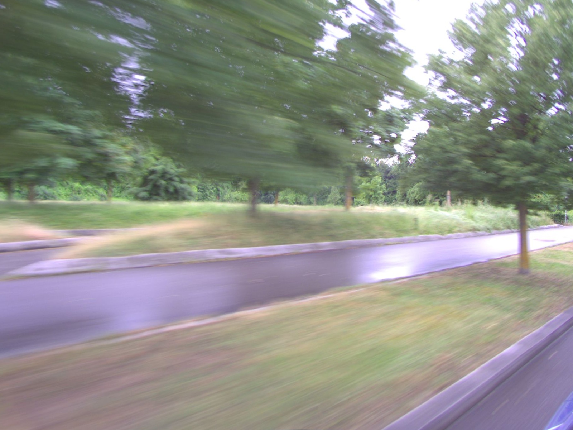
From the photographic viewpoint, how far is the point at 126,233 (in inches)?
314

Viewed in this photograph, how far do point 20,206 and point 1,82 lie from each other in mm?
17546

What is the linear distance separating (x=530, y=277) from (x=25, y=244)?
40.0ft

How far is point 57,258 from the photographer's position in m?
6.68

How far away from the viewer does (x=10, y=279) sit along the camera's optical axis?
5.89 metres

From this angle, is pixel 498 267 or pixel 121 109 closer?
pixel 121 109

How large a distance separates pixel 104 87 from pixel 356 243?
10456mm

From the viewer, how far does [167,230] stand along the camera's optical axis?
8.71 metres

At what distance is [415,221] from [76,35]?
15039 mm

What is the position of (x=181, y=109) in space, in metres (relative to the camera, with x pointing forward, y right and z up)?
(1.85, -0.54, 0.52)

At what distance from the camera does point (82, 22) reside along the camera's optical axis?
127 cm

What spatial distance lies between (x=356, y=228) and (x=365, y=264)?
461cm

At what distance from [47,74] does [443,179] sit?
725 cm

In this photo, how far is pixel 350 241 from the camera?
11458 millimetres

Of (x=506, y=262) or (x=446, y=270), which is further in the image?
(x=506, y=262)

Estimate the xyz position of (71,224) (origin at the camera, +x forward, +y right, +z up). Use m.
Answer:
(14.29, -8.37, -0.36)

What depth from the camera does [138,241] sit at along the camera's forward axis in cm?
788

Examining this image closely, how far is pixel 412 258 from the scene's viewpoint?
925 cm

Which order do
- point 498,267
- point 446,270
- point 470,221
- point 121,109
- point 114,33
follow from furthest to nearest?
point 470,221 → point 498,267 → point 446,270 → point 121,109 → point 114,33

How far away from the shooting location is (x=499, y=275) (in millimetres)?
7195

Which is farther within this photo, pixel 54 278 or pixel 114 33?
pixel 54 278

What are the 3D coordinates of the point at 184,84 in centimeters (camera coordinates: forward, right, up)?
(144, -40, 50)

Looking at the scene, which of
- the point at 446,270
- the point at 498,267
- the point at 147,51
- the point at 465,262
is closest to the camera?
the point at 147,51
